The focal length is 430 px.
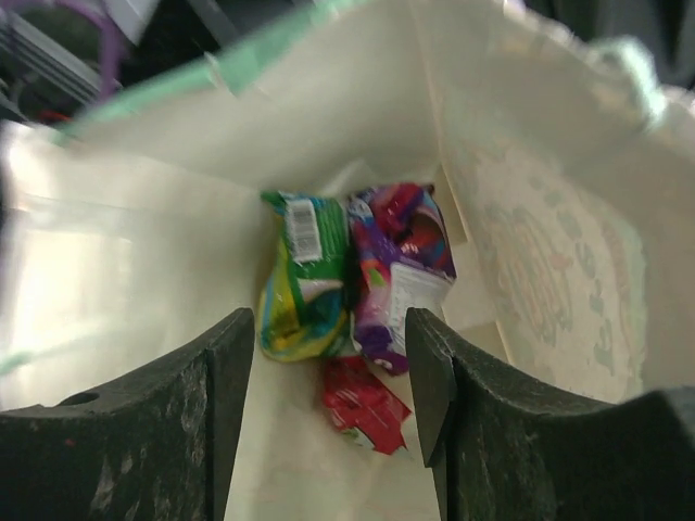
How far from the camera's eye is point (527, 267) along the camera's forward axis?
23.6 cm

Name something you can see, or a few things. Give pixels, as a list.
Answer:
- paper bag (326, 119)

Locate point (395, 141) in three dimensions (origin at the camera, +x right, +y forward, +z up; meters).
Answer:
(0.029, 0.268, 0.076)

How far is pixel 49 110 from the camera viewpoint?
25.1cm

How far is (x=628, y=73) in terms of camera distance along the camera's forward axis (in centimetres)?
9.1

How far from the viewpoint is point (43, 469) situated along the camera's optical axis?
0.049 meters

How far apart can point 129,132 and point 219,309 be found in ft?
0.405

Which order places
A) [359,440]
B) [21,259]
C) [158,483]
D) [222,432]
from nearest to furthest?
[158,483]
[222,432]
[21,259]
[359,440]

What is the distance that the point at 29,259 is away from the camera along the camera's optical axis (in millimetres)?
131

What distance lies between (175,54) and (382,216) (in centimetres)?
14.2

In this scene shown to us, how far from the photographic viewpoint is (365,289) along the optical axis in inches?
10.00

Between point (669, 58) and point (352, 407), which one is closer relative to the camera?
point (669, 58)

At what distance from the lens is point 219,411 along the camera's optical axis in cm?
10.5

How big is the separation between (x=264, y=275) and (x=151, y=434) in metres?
0.205

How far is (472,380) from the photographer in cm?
8.2

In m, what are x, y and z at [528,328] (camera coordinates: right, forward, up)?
(0.113, 0.269, -0.042)

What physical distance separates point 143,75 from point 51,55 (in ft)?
0.348

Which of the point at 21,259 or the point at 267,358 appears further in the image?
the point at 267,358
